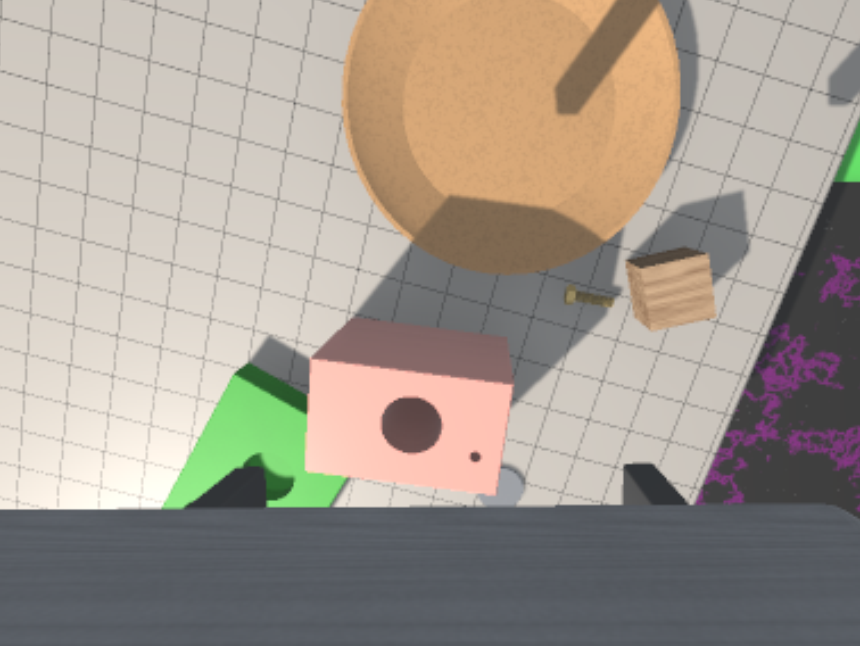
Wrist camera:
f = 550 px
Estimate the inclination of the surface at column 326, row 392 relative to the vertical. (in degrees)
90°
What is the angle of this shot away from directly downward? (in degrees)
15°
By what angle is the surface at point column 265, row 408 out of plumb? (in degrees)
89°
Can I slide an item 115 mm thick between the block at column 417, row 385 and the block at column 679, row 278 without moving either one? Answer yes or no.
no
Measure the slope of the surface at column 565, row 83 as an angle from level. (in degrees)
0°
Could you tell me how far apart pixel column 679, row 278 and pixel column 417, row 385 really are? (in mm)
112 mm
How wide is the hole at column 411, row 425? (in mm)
22 mm
